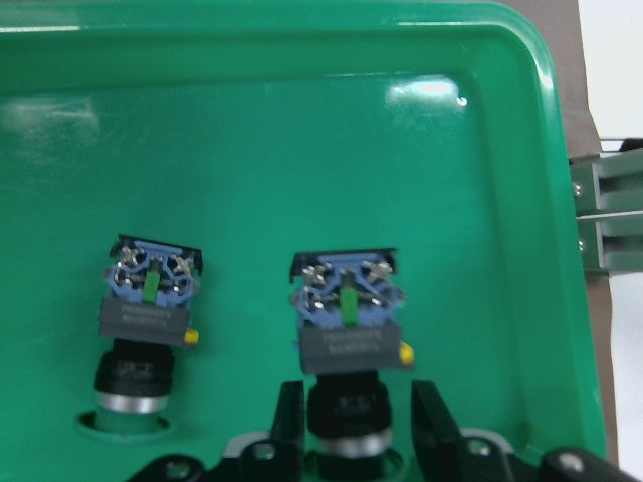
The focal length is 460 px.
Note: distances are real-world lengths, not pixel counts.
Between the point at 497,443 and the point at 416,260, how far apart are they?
13.7cm

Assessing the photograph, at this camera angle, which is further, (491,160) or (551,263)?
(491,160)

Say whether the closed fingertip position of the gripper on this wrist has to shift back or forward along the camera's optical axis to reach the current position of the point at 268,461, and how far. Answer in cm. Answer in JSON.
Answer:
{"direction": "back", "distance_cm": 5.2}

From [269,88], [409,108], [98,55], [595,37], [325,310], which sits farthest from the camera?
[595,37]

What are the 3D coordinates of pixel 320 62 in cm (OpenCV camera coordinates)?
(-0.3, -8.4, 22.2)

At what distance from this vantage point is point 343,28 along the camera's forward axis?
0.202 m

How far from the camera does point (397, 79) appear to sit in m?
0.248

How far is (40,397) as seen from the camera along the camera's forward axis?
19.9 centimetres

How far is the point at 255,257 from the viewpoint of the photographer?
22.5cm

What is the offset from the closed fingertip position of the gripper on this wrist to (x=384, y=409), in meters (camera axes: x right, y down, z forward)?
(0.007, -0.007, -0.015)

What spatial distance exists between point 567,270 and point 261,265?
0.504 feet

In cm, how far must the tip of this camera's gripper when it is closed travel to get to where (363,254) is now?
5.4

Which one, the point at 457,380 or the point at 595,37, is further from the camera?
the point at 595,37

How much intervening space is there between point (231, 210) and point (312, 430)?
0.116 meters

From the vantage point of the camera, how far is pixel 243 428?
0.725 feet

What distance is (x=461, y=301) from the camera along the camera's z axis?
10.03 inches

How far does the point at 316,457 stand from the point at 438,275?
13.5 centimetres

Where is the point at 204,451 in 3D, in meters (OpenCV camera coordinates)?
(-0.057, 0.100, 0.216)

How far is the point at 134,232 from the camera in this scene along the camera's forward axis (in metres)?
0.211

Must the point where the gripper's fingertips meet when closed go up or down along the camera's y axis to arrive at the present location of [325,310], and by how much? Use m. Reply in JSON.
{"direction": "up", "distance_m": 0.036}

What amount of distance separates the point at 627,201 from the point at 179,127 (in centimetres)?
22.8

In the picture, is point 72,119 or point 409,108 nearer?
point 72,119

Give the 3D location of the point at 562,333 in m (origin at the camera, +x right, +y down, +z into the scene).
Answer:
(0.121, 0.050, 0.240)

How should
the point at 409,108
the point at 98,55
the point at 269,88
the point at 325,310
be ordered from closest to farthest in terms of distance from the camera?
the point at 325,310 → the point at 98,55 → the point at 269,88 → the point at 409,108

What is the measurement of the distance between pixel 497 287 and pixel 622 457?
0.466 feet

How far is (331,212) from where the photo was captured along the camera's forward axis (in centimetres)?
23.6

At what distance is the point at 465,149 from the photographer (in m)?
0.258
